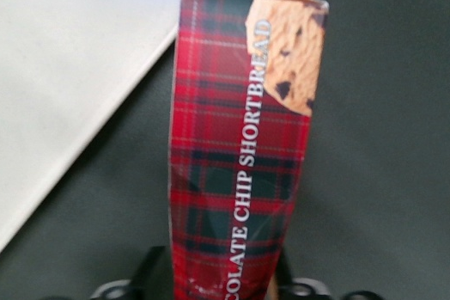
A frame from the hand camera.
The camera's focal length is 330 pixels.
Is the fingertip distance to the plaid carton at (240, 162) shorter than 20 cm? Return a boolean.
True

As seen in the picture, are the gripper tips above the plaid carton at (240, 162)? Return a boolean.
False

